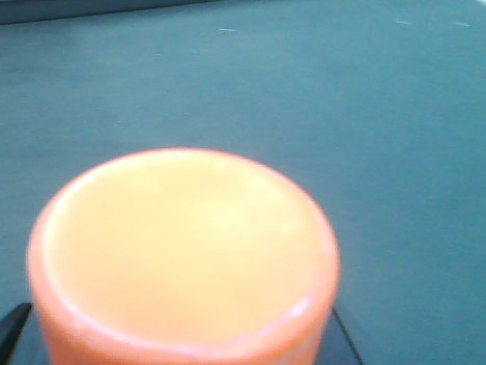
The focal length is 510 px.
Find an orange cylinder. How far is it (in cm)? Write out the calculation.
Location: (184, 265)
Endpoints: (35, 304), (332, 304)
Apparent span = 332 − 35 = 297 px
Actual span ≈ 4.3 cm
Depth = focal length × actual span / apparent span = 510 × 4.3 / 297 = 7.4 cm
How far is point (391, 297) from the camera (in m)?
0.451
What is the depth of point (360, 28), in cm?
84.6
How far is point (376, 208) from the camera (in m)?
0.536
